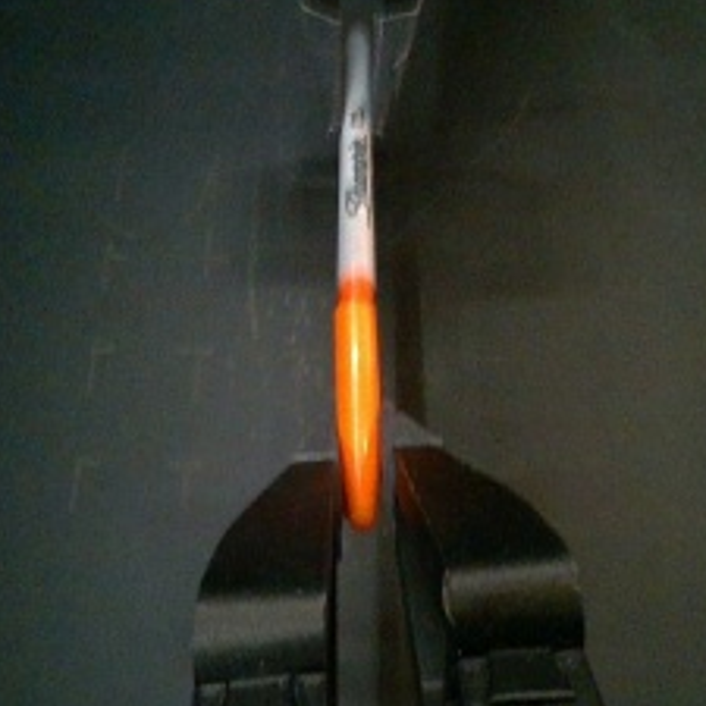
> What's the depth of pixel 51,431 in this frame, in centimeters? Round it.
21 cm.
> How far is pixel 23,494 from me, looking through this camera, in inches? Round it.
8 in.
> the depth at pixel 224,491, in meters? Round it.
0.20 m.
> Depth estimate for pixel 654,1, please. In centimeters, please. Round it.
27 cm.
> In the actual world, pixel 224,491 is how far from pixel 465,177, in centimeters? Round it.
16 cm.
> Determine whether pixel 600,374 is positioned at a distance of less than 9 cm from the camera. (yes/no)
No.
